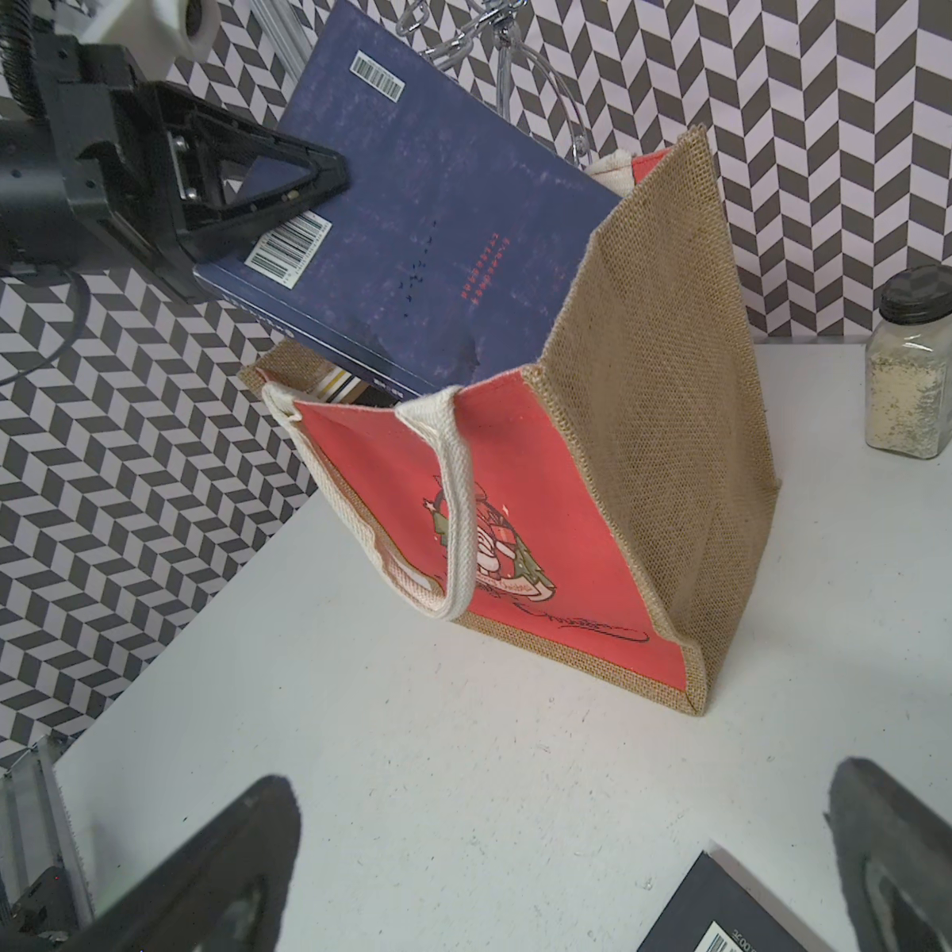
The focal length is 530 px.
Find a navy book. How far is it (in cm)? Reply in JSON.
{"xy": [419, 279], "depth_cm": 27.7}
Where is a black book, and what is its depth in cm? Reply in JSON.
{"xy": [715, 917], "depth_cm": 25.3}
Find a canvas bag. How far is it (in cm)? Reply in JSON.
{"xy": [604, 454], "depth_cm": 22.3}
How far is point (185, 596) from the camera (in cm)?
67.4
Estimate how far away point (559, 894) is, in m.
0.288
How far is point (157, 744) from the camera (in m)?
0.494
